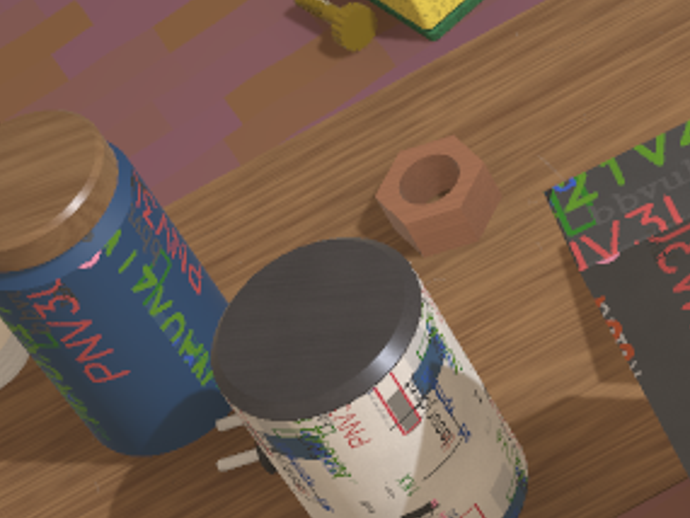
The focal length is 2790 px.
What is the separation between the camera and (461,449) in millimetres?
924

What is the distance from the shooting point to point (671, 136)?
2.631 ft

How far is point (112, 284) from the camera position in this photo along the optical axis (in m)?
0.982

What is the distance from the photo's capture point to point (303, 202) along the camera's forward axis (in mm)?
1108

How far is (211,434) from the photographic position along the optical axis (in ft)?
3.439

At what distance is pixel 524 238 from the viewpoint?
1048mm
